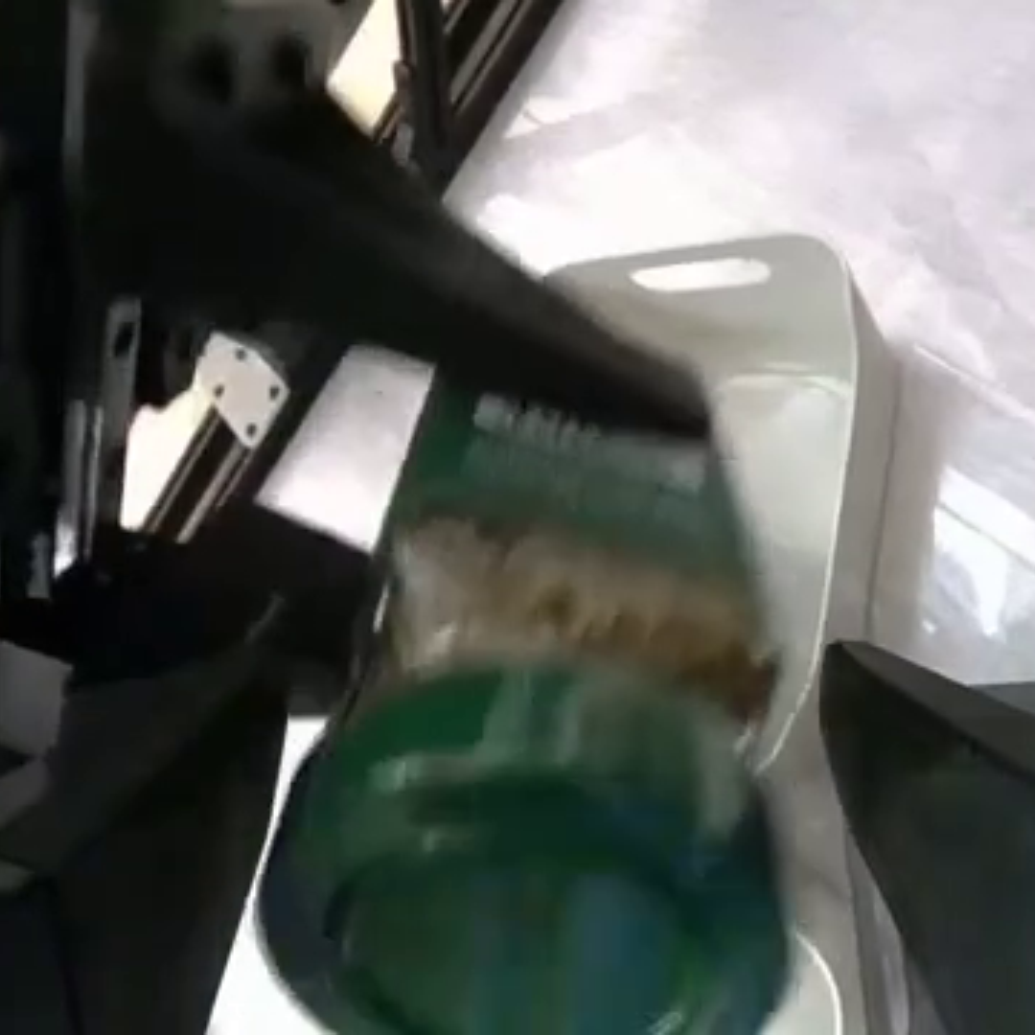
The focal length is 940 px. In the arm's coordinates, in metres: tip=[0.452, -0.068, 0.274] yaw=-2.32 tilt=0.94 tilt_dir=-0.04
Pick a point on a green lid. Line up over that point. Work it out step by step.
Green lid: at (521, 866)
Going straight down, the gripper lands at: (566, 687)
Offset right in the picture ≈ 0.020 m (measured in the arm's xy plane; from this camera angle, the point appears left of the landing spot)
Offset up in the picture ≈ -0.018 m
Picture right, in the arm's axes = (cos(yaw), sin(yaw)) = (cos(-2.32), sin(-2.32)) = (-0.681, -0.732)
Picture up, in the arm's axes = (-sin(yaw), cos(yaw)) = (0.732, -0.681)
Move = offset right × picture right + offset up × picture up = 0.020 × (-0.681, -0.732) + (-0.018) × (0.732, -0.681) = (-0.027, -0.002) m
Target = tip + move = (0.452, -0.068) + (-0.027, -0.002) = (0.425, -0.070) m
Distance to move = √((-0.027)² + (-0.002)²) = 0.027 m
Lined up already (within 0.02 m)? 0.027 ≥ 0.02, so no
